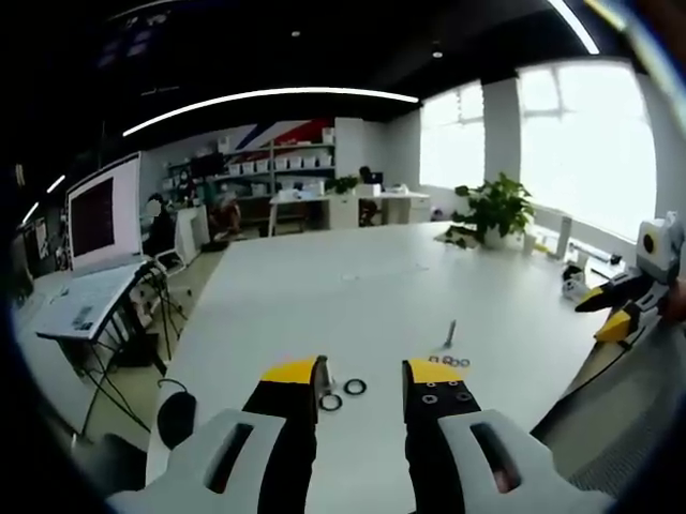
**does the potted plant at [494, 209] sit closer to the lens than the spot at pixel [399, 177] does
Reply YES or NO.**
YES

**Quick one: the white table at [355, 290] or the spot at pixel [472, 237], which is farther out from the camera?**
The spot at pixel [472, 237]

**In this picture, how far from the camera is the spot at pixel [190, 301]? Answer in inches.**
74.2 inches

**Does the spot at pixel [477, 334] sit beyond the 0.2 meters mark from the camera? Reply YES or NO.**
YES

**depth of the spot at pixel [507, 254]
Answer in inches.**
34.5 inches

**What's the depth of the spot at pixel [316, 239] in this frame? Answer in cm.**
108.1 centimeters

